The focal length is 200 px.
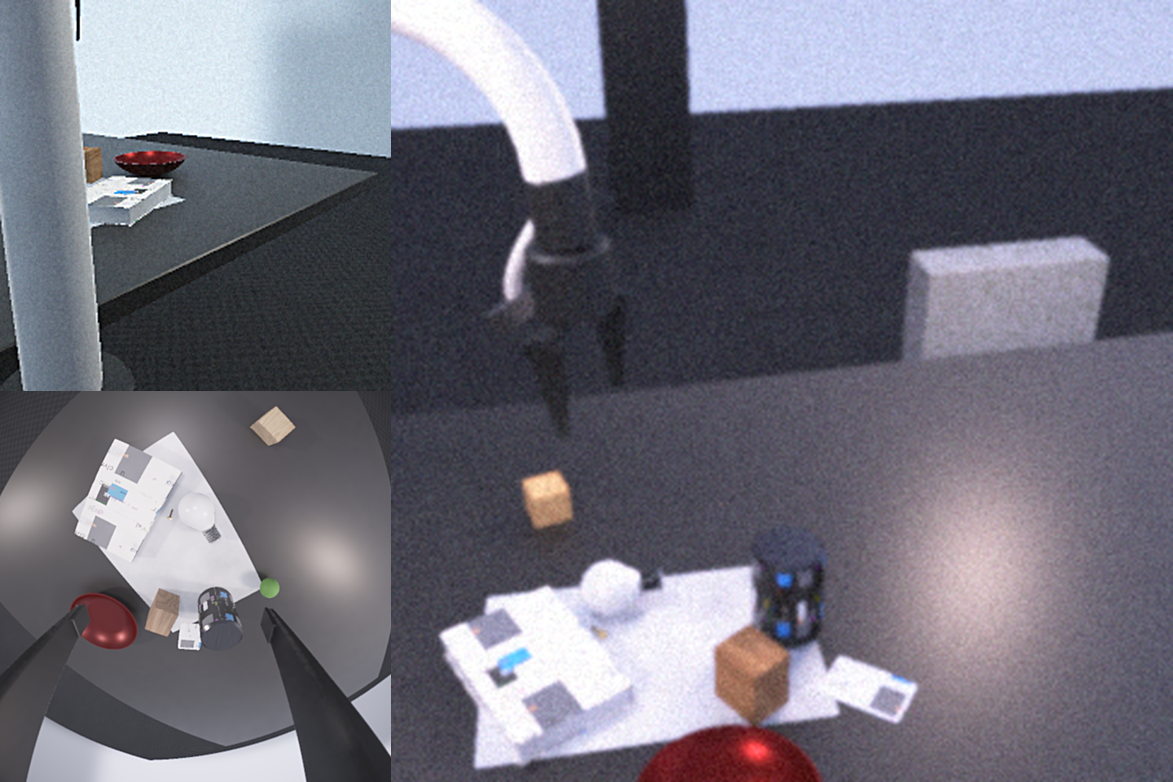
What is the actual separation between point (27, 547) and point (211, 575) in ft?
1.366

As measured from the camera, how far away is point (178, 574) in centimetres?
38.7

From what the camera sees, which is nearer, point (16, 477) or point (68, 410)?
point (68, 410)

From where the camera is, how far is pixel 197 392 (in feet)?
0.714

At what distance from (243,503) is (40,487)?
39.1 cm

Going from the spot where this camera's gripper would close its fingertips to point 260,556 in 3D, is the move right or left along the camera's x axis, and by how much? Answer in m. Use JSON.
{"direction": "right", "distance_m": 0.139}

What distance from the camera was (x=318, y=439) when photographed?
0.251 metres

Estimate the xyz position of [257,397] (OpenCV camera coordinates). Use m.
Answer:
(0.103, -0.315, 0.220)

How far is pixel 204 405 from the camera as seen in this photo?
230mm

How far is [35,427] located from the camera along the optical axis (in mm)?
633

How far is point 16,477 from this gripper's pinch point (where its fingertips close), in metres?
0.461

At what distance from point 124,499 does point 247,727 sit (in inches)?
43.65

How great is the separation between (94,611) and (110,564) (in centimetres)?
13.2

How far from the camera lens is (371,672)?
0.700m

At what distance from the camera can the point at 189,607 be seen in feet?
1.401

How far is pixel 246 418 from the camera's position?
24.2 centimetres

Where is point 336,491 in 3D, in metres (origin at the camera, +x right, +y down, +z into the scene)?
(0.282, -0.189, 0.300)

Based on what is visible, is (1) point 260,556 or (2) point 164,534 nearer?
(2) point 164,534

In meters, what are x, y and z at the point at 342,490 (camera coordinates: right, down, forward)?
(0.298, -0.195, 0.297)

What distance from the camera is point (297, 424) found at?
0.240 m

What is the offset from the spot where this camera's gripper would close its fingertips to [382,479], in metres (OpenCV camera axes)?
(0.444, -0.262, 0.173)

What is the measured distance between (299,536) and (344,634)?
40.5 cm

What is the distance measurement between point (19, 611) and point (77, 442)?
48.5 cm
